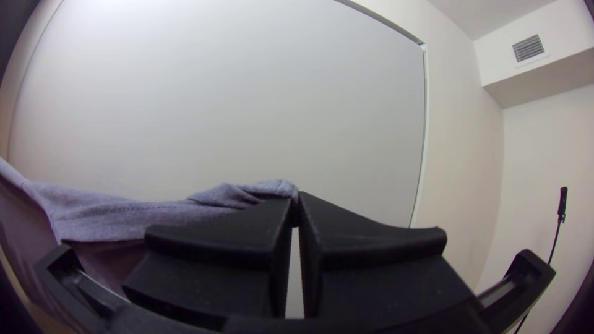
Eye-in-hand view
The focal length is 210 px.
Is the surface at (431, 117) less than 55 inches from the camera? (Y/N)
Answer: Y
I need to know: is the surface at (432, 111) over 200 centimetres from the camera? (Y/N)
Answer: N
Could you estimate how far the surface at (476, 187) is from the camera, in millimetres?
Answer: 816 millimetres
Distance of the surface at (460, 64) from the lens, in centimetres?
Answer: 82.0 centimetres
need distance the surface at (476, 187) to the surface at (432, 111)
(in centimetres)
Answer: 56.3 centimetres
